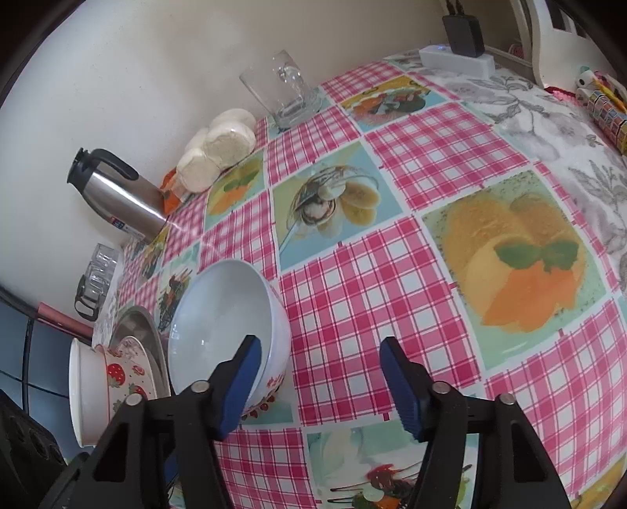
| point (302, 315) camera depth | 18 cm |
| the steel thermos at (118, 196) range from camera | 34 cm |
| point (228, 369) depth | 9 cm |
